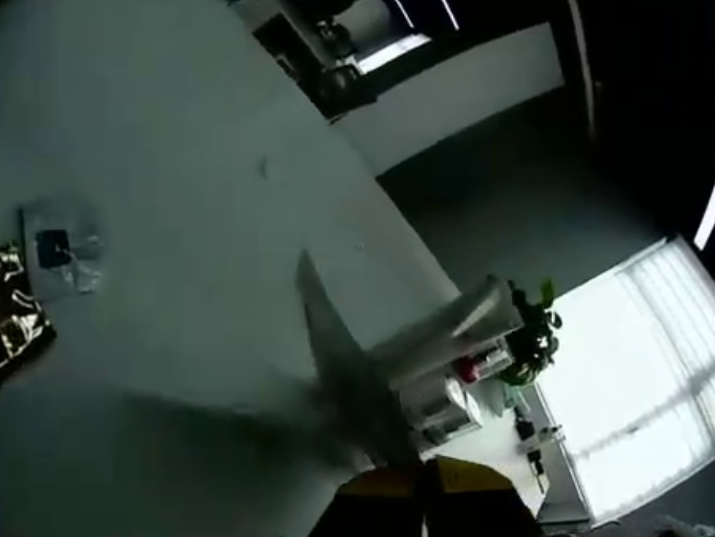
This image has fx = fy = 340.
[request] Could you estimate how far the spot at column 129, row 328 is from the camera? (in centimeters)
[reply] About 16.1 cm
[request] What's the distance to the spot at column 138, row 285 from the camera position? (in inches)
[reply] About 7.1 in
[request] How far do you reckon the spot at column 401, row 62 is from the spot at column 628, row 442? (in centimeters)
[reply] About 361.5 cm
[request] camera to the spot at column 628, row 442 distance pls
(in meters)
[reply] About 1.496 m
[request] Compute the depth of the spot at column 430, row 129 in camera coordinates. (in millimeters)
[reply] About 2798 mm
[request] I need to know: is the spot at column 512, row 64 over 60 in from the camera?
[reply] Yes
